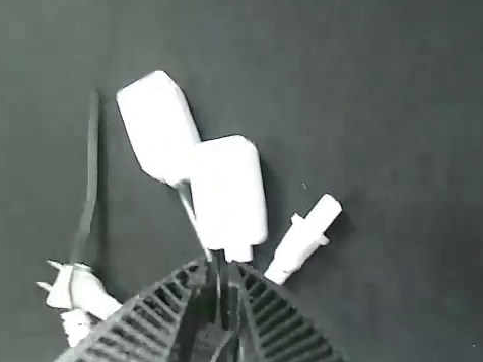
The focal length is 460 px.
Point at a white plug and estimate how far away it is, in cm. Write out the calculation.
Position in the image: (303, 238)
Endpoints: (284, 281), (328, 194)
Span in pixels = sqrt((328 - 284)**2 + (281 - 194)**2) = 97 px
Physical span ~ 4.6 cm
Depth = focal length * physical span / span in pixels = 460 * 4.6 / 97 = 21.8 cm
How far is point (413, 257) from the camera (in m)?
0.206
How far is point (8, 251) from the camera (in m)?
0.273
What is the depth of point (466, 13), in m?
0.214
